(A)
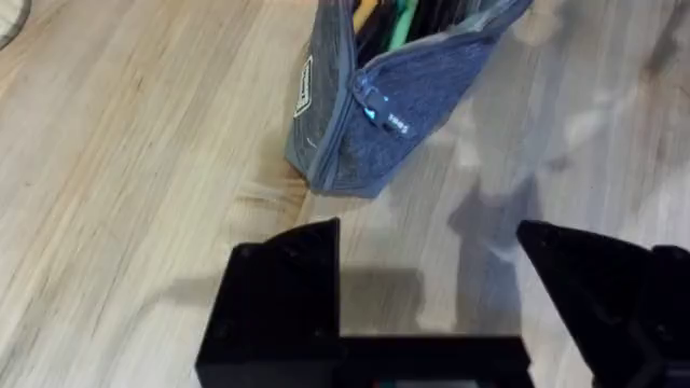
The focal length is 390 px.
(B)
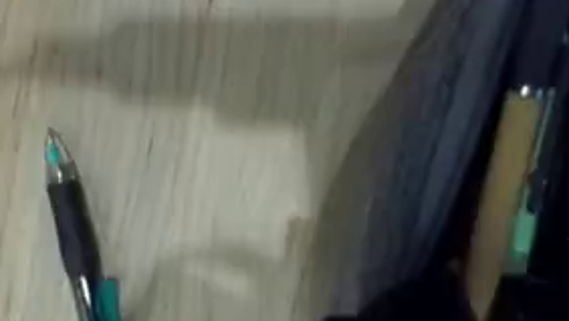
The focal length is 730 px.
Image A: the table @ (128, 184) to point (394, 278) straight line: 7.7in.
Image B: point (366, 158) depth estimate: 10.4in.
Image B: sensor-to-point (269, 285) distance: 10.5in.
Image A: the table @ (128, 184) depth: 10.7in.
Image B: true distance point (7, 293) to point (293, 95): 5.0in.
